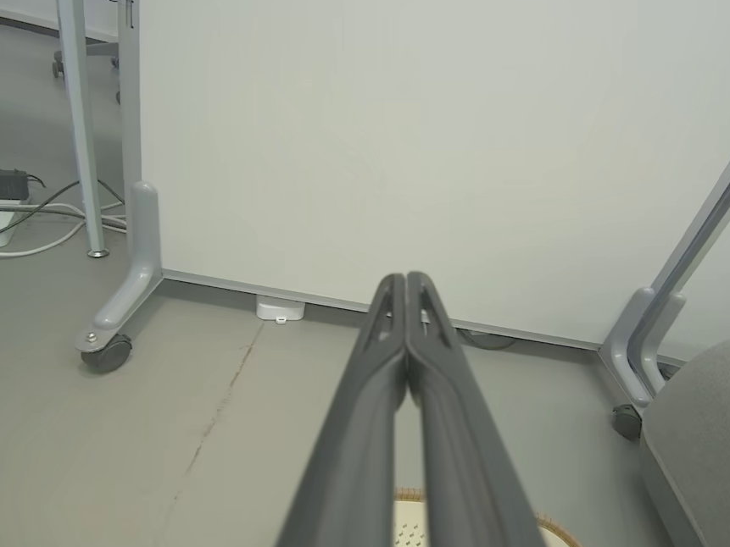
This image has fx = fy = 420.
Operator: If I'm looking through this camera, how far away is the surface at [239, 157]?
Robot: About 0.685 metres from the camera.
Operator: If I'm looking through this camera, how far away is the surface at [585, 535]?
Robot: About 0.586 metres from the camera.
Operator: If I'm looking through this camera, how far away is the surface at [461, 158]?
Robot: About 0.658 metres from the camera.
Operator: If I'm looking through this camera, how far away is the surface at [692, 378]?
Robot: About 0.548 metres from the camera.
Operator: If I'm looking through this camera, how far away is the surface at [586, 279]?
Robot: About 0.768 metres from the camera.
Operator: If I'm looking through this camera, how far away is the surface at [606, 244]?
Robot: About 0.724 metres from the camera.
